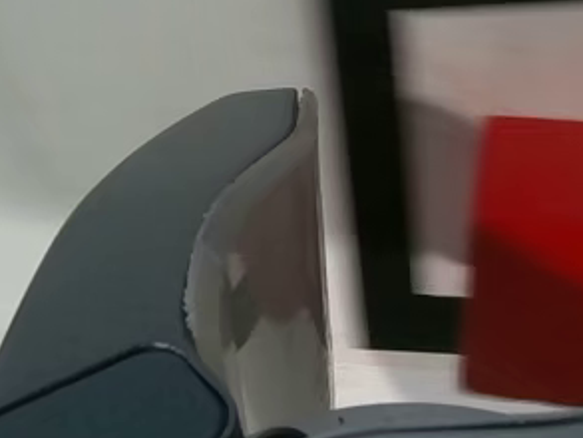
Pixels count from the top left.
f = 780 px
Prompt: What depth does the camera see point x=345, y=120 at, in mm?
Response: It's roughly 171 mm from the lens.

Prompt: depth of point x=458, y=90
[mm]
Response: I'd estimate 161 mm.

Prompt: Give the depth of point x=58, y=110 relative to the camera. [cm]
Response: 18.8 cm.

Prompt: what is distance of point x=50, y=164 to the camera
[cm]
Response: Maybe 19.8 cm.

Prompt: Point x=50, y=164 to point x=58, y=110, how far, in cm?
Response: Around 1.6 cm, point to point.

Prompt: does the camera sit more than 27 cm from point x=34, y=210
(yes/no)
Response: No.

